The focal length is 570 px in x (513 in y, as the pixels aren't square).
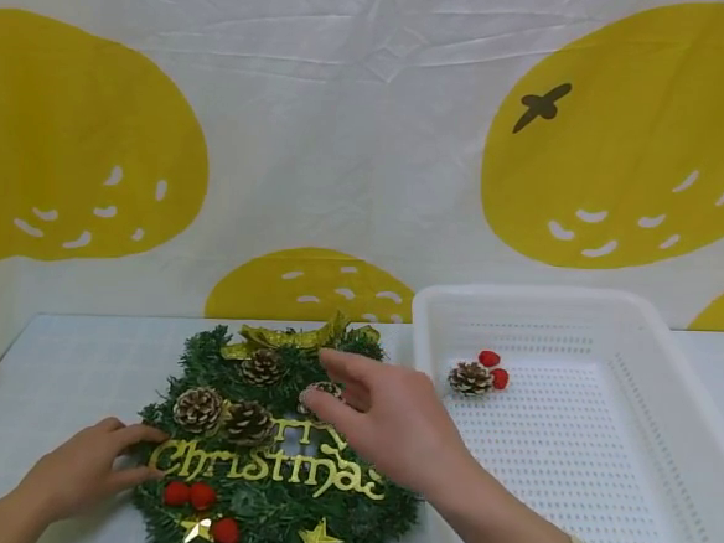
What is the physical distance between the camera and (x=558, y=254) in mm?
686

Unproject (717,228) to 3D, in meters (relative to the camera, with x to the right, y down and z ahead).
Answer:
(0.405, -0.055, 0.671)

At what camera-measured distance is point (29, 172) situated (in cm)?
60.2

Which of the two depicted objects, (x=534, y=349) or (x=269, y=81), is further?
(x=534, y=349)

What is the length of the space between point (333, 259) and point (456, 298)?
159 mm

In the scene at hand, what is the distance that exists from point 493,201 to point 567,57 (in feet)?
0.586

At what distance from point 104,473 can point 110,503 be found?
6.8 cm

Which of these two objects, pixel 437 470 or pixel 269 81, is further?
pixel 269 81

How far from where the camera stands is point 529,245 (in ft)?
2.220

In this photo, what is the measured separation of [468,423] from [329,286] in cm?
24.2

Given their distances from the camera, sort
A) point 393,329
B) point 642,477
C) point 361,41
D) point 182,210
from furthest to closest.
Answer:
point 393,329, point 182,210, point 642,477, point 361,41

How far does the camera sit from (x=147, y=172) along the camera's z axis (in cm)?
61.2

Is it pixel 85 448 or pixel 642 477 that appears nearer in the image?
pixel 85 448

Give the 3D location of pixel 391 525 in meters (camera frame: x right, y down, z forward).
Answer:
(0.025, 0.253, 0.533)

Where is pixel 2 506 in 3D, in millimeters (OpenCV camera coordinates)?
(-275, 199, 440)

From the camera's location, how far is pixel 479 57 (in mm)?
525

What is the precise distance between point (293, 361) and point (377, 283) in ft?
0.545

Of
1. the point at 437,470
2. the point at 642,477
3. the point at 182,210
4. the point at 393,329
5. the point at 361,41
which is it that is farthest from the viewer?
the point at 393,329

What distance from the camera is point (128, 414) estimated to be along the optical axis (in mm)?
639

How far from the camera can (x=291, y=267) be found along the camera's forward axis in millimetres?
714

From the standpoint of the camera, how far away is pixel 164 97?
0.548m

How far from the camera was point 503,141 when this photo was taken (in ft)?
1.915

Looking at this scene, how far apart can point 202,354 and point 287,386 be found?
0.112 m
